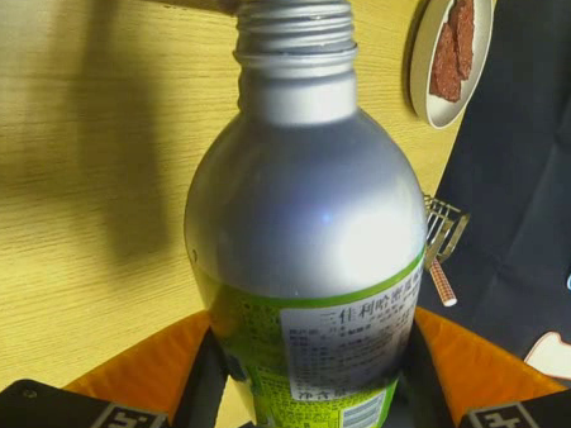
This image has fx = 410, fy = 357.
[request] Tell me the distance from the viewpoint to the silver metal bottle at column 308, row 196.
A) 8.3 cm
B) 11.9 cm
[reply] A
[request] How much more depth does the small white dish at column 452, row 47 have than the spot at column 184, row 261?
A) 6.6 cm
B) 3.7 cm
C) 11.5 cm
[reply] C
[request] What's the distance to the spot at column 223, row 48 from the camera position?
A) 6.7 cm
B) 22.4 cm
C) 12.3 cm
D) 3.7 cm
[reply] B
[request] What's the range from the camera to the spot at column 360, row 69?
A) 15.9 cm
B) 32.9 cm
C) 67.8 cm
[reply] B
